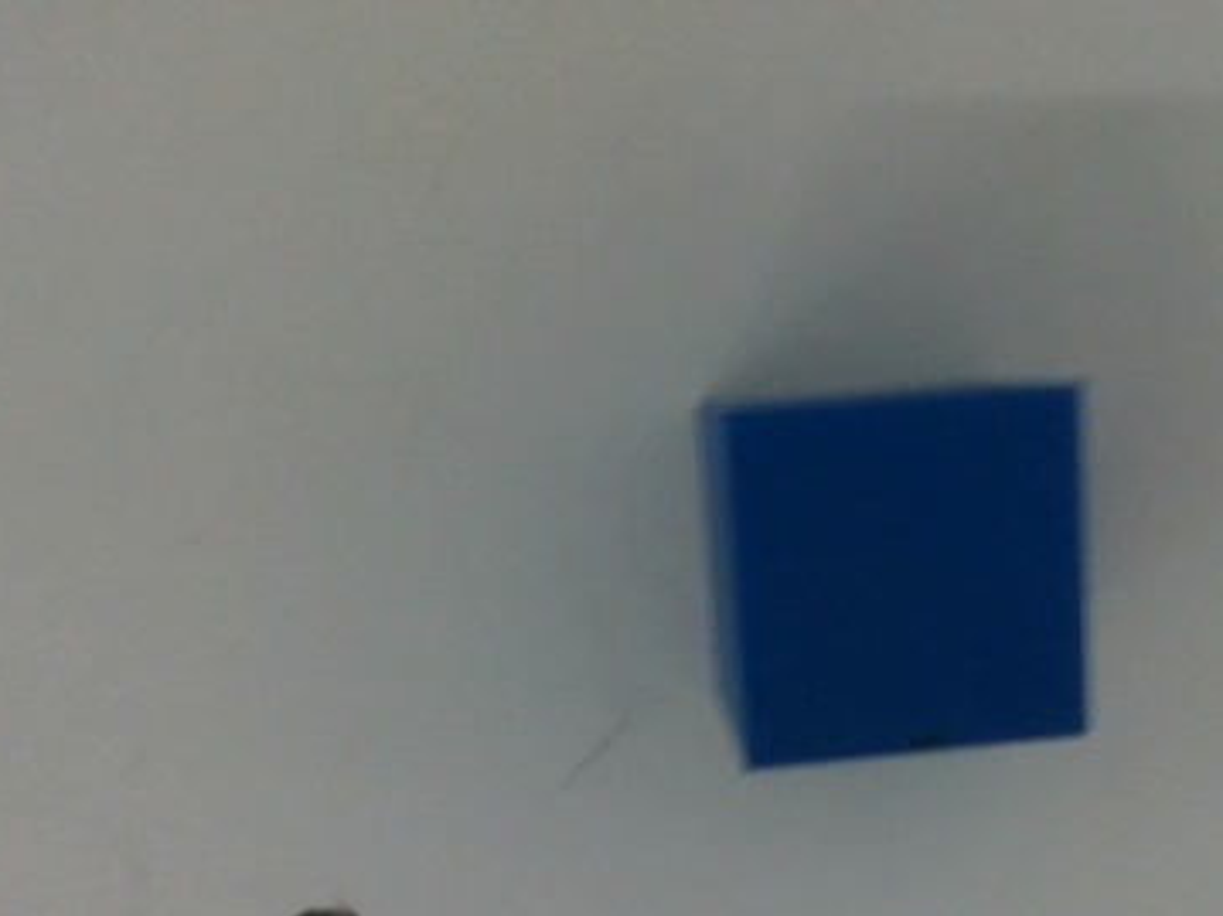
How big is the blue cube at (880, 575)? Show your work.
Physical size ≈ 5.3 cm
Opposite edges: (718, 586), (1082, 563)
Size in the image = sqrt((1082 - 718)^2 + (586 - 563)^2) = 365 px
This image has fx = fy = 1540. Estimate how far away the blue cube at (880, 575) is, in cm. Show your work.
Depth = focal length * physical size / size in the image = 1540 * 5.3 / 365 = 22.4 cm
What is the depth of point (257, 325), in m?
0.253
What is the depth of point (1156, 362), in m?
0.273
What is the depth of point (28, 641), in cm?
25.4
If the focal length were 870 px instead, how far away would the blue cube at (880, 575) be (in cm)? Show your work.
Depth = focal length * physical size / size in the image = 870 * 5.3 / 365 = 12.6 cm
